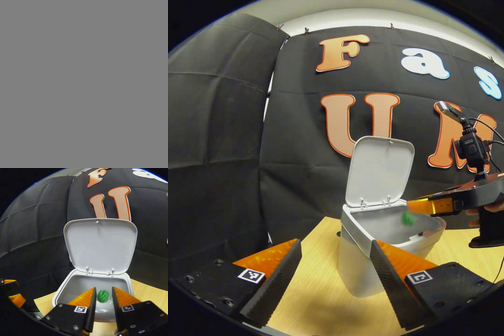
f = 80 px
**How much more depth does the spot at [50, 225] have than the open bin located at [72, 287], in mm? Return JSON.**
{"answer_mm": 397}

**If I'm looking through this camera, how far away is the spot at [92, 272], in mm? Return JSON.**
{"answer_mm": 266}

**Would the spot at [137, 252] be more than 200 mm from the camera in this shot? Return JSON.**
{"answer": true}

**In this image, is the spot at [41, 280] over 1000 mm away from the camera? Return JSON.**
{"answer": false}

**Tell which is farther away: the spot at [157, 256] or the spot at [40, 243]. Return JSON.**
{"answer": "spot at [40, 243]"}

**What is the true 3D distance from the spot at [92, 272] to the open bin located at [72, 287], in mm? Return JSON.**
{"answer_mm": 98}

**Camera-to-spot at [137, 205] range, in mm? Return JSON.**
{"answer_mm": 215}

